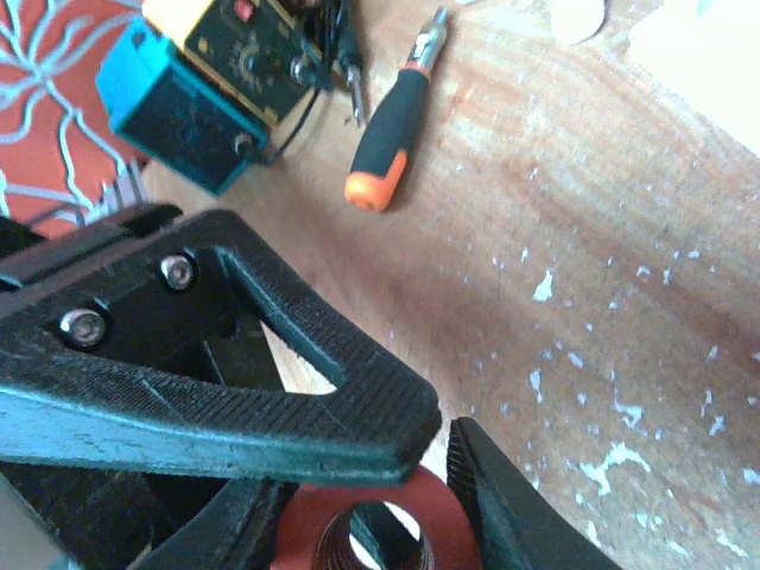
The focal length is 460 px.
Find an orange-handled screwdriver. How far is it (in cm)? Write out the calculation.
Pixel: (386, 145)
Opposite edges: (383, 100), (422, 115)
Size in pixels = √((422 − 383)² + (115 − 100)²) = 42 px
Real size ≈ 3.1 cm
Depth = focal length × real size ÷ size in pixels = 460 × 3.1 ÷ 42 = 34.0 cm
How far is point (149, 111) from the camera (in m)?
0.387
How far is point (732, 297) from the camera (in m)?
0.211
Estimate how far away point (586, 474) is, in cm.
21.5
